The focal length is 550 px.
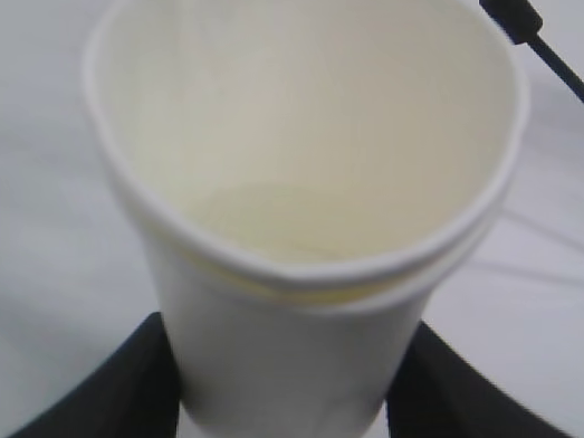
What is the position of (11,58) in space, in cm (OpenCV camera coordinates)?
(-18.0, -10.3, 34.9)

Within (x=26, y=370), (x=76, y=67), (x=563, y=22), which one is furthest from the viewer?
(x=563, y=22)

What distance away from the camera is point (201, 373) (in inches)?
3.92

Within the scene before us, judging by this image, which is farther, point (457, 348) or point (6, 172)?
point (6, 172)

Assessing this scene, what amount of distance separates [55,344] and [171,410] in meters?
0.132

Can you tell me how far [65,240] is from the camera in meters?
0.255

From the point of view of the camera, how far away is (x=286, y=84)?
0.401 ft

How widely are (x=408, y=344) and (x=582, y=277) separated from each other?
0.675 feet

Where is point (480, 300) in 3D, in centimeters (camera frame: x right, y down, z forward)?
(8.6, 3.7, 25.6)

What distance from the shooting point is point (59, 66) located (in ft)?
1.142

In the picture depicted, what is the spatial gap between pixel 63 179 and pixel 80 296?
0.249 feet

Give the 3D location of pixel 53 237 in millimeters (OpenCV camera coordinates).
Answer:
(-112, 9, 256)

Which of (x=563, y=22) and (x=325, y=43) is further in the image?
(x=563, y=22)

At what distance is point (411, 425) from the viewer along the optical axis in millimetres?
102

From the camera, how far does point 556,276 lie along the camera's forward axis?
27.1 centimetres

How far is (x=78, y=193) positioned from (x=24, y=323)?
0.249 feet

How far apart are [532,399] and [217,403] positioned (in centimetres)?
16.8

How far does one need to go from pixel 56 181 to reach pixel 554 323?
0.816 feet

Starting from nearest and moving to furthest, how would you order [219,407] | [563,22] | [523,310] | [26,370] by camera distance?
[219,407]
[26,370]
[523,310]
[563,22]

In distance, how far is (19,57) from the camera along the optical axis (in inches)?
13.79

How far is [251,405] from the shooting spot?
0.098 meters

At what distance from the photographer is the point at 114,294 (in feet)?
0.782

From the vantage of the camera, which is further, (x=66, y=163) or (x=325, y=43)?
(x=66, y=163)
